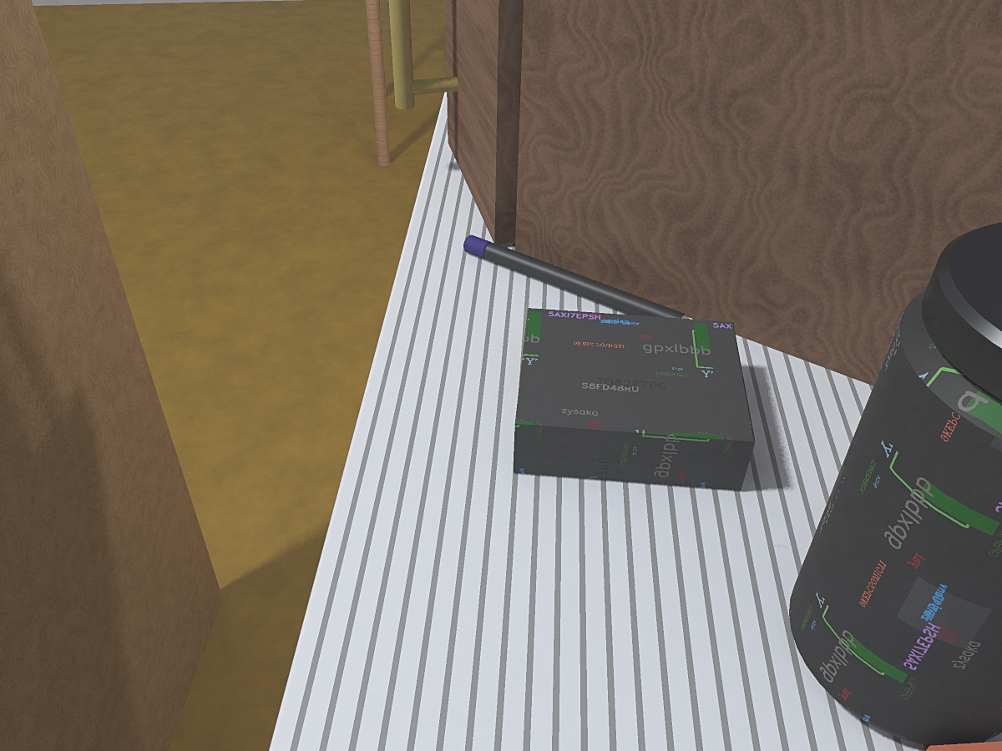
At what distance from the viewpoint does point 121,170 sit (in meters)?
2.038

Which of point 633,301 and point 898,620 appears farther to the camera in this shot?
point 633,301

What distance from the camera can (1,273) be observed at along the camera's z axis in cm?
64.3

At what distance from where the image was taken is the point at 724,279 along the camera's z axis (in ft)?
1.310

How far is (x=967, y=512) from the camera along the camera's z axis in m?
0.203

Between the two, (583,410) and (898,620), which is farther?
(583,410)

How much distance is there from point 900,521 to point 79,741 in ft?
2.658

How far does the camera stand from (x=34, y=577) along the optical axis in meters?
0.710

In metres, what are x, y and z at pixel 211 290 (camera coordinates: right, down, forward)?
(-0.556, -0.163, 1.687)

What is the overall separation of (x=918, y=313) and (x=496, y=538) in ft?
0.538

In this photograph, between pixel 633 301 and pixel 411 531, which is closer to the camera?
pixel 411 531

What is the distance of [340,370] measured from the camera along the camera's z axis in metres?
1.518

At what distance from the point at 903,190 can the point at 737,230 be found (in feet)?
0.229

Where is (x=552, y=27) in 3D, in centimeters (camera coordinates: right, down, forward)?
(2.2, -15.0, 37.7)

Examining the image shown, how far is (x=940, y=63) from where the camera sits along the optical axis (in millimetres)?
303

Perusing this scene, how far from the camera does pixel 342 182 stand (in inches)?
79.40

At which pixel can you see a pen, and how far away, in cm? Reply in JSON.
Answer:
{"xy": [567, 279], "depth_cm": 43.0}

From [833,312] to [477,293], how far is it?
0.543ft
